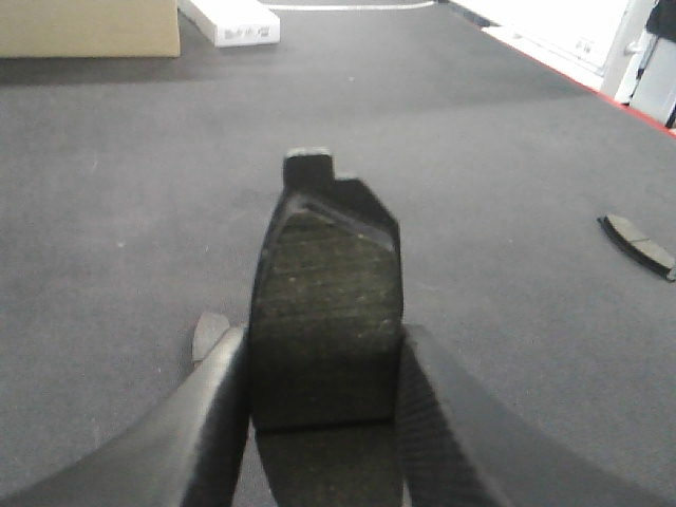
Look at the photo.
Q1. how far is the point at <372, 394> from the point at <447, 185> in real life
In millimetres, please.
A1. 600

Q2. Which one is more distant from the lens: the point at <372, 394> or the point at <615, 467>?
A2. point at <615, 467>

Q3. Estimate depth: the point at <94, 320>. In millimetres, please.
A3. 457

Q4. closest to cam between the point at <447, 185> and the point at <52, 436>?
A4. point at <52, 436>

Q5. Which one is deeper in the image, the point at <632, 315> or the point at <219, 334>?
A5. point at <632, 315>

